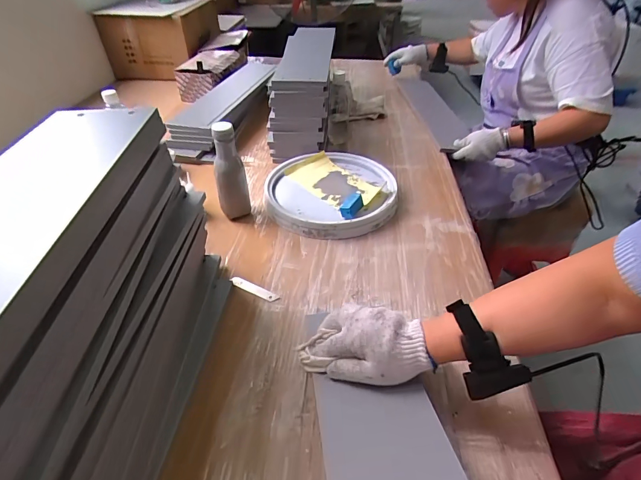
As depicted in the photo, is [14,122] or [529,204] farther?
[14,122]

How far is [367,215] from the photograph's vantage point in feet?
2.484

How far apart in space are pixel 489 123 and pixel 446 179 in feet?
1.472

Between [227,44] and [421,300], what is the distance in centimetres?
147.4

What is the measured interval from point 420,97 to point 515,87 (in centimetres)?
51.2

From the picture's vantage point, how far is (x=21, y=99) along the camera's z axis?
137.6 centimetres

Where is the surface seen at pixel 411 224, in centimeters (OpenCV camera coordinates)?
(19.7, -3.5, 79.9)

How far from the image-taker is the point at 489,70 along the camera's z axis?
1.168 m

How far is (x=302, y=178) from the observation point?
0.908 metres

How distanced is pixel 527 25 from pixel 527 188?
1.496 feet

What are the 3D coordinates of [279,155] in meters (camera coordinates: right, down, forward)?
(-0.115, -0.233, 1.020)

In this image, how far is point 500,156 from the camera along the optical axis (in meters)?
1.108

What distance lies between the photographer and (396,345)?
0.430 m

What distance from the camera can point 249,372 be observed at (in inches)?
20.67

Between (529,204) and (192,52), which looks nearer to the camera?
(529,204)

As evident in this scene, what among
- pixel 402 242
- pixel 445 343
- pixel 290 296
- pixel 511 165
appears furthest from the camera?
pixel 511 165

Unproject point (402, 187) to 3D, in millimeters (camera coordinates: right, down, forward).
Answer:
(201, -130, 905)

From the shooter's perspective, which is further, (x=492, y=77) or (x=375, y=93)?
(x=375, y=93)

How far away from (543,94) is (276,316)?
3.188 ft

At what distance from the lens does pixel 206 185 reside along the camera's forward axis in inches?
40.90

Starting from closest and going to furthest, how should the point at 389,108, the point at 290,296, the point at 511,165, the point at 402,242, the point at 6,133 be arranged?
the point at 290,296 < the point at 402,242 < the point at 511,165 < the point at 389,108 < the point at 6,133

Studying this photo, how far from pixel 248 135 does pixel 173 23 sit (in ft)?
1.812

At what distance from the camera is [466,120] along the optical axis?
159.0 cm
